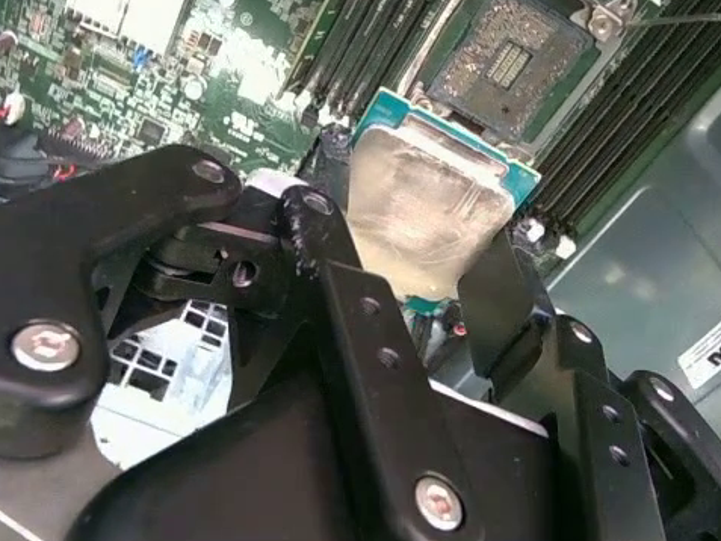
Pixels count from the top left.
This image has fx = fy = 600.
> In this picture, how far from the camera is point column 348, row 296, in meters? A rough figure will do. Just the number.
0.09
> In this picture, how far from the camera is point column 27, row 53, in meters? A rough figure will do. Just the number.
0.27
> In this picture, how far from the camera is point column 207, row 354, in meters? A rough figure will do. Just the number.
0.33
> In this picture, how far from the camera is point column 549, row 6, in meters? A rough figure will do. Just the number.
0.25
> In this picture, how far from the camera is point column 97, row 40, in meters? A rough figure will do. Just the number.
0.27
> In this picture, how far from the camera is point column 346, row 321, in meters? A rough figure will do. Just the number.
0.08
